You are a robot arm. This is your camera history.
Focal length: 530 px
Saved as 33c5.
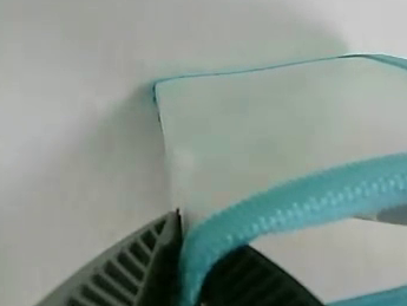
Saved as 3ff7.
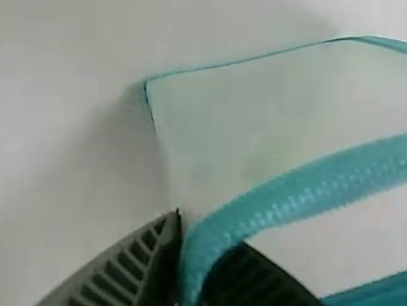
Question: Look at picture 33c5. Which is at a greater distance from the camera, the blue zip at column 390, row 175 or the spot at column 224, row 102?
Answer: the spot at column 224, row 102

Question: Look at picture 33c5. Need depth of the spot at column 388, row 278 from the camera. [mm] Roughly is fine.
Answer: 294 millimeters

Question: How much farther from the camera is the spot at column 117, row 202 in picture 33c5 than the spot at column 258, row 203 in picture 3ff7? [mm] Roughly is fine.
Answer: 169 millimeters

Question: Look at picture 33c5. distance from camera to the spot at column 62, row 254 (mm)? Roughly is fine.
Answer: 286 millimeters

